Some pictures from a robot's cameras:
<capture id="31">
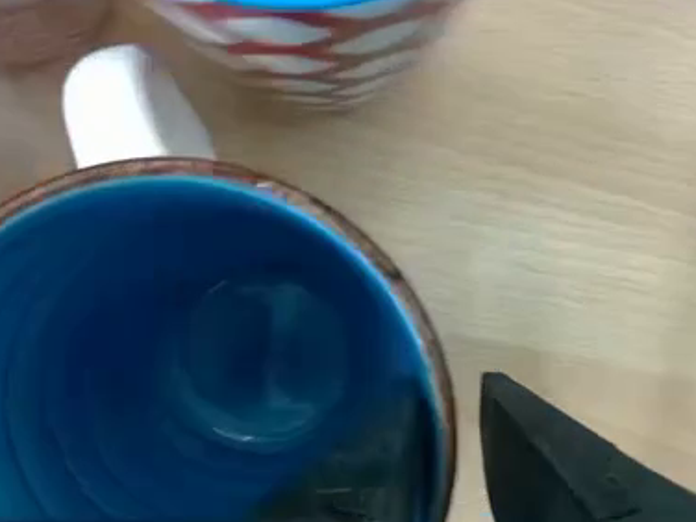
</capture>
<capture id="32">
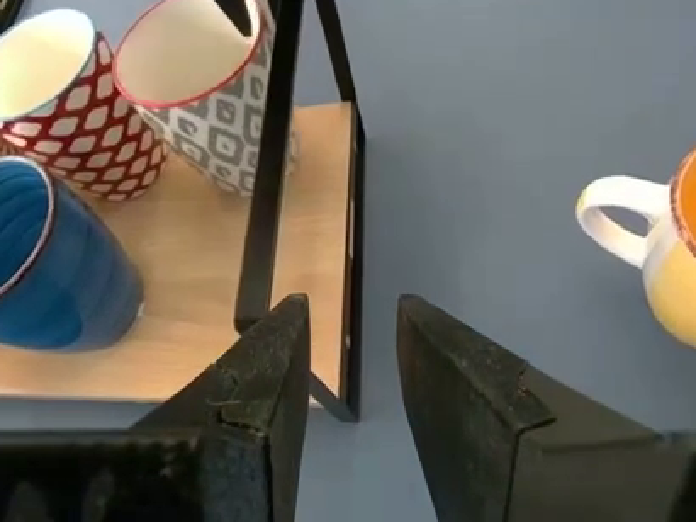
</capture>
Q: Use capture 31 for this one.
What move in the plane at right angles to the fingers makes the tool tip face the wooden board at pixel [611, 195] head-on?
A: Approximately 2.4 in right and 0.7 in up.
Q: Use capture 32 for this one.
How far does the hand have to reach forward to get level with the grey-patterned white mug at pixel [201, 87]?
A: About 7.2 in along the axis.
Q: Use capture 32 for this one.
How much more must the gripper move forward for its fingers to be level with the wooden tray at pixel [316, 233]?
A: Looks like 8.4 in.
